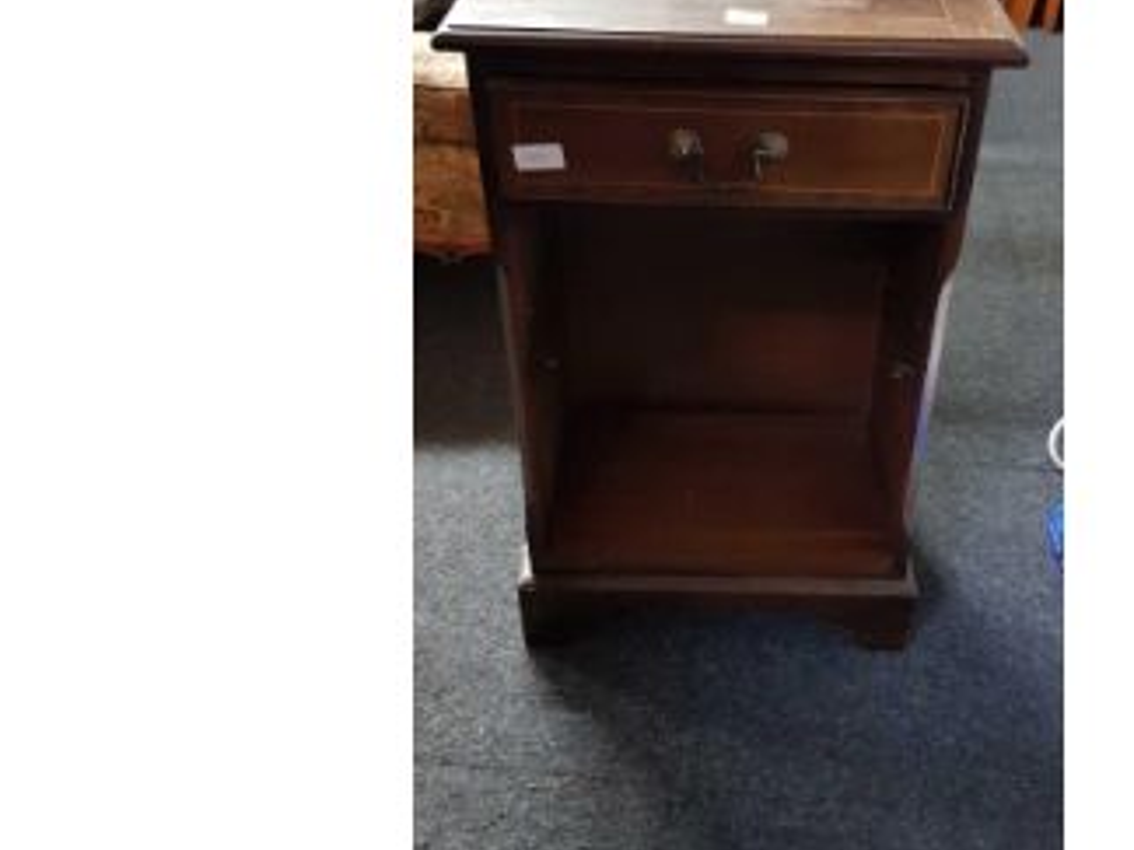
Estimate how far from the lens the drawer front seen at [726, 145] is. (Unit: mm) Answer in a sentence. The range from the camera to the drawer front seen at [726, 145] is 992 mm.
